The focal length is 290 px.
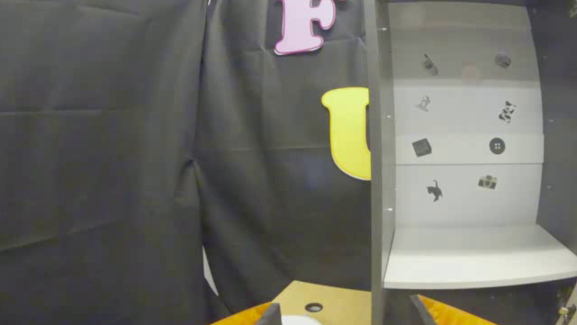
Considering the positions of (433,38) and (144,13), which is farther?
(144,13)

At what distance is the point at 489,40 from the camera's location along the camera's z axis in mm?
530

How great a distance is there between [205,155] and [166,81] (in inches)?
14.57

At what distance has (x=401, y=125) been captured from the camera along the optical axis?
2.123ft

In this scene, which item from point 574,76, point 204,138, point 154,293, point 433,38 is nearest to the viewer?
point 574,76

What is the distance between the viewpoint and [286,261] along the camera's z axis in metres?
1.052

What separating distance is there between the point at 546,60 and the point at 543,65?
0.029 metres

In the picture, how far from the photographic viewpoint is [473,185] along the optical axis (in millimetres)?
587

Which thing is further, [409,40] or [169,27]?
[169,27]

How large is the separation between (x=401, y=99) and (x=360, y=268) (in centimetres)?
68.5

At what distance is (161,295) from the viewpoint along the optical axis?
2.977 ft

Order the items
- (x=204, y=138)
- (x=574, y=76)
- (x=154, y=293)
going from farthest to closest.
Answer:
(x=204, y=138) > (x=154, y=293) > (x=574, y=76)

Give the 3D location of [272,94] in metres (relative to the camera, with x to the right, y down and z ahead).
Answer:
(-0.064, -0.274, 1.012)

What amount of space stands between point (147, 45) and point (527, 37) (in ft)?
4.109

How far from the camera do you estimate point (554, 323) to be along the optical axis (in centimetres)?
30.3

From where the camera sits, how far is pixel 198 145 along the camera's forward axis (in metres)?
1.133

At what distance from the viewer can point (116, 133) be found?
85.4 cm

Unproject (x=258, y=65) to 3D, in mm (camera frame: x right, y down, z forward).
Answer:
(-126, -417, 1041)

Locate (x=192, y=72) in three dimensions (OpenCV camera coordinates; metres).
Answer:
(-0.424, -0.424, 1.124)

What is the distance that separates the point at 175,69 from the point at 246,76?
307 mm

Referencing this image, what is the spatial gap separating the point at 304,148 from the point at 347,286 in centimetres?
60.6

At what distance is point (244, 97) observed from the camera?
1.062 m
